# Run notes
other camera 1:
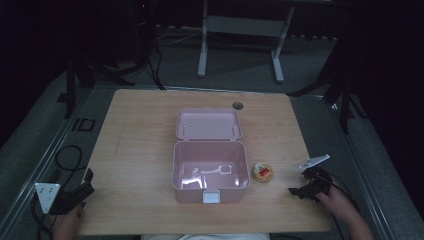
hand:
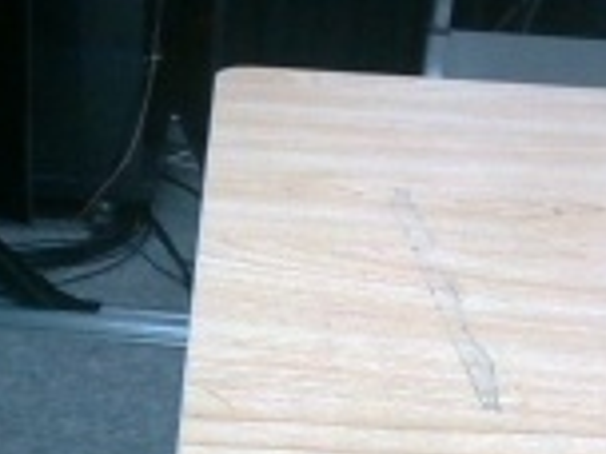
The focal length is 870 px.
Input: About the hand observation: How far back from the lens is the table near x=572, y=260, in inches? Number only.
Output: 13.8
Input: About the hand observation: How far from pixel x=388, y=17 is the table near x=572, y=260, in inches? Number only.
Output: 48.5
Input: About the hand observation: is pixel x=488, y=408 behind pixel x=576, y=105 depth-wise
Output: No
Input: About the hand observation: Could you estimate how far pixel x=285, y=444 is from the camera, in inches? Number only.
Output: 9.4
